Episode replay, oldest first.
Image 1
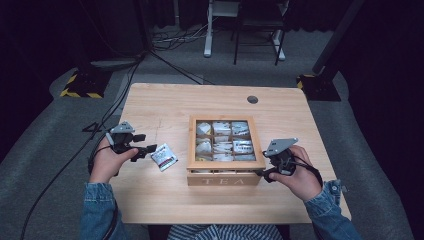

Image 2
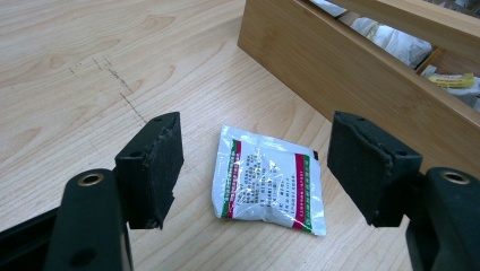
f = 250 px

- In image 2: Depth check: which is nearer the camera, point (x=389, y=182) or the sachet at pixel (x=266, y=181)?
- Point (x=389, y=182)
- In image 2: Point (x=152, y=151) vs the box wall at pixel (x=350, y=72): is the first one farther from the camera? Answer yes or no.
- No
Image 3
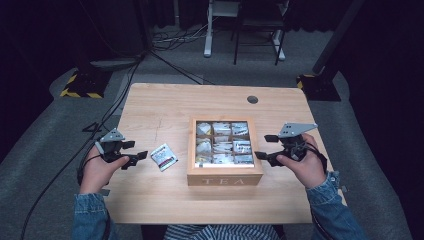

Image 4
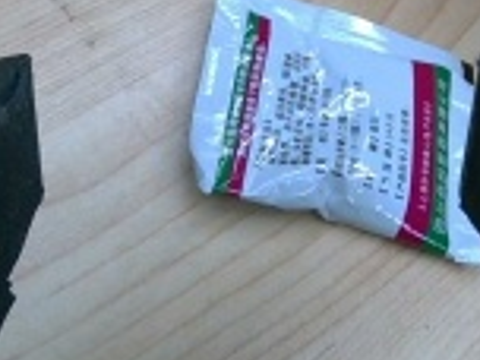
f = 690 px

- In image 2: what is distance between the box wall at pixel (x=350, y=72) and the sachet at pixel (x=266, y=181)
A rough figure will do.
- About 4 inches
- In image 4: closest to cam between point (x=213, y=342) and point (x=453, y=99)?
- Point (x=213, y=342)
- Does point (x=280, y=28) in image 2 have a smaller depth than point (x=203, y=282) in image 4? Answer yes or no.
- No
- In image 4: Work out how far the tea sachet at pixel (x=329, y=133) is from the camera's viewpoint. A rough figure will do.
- About 7 inches
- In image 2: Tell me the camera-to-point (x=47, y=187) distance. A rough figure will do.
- About 6 inches
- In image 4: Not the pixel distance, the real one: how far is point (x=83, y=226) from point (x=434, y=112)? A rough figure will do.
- About 4 inches
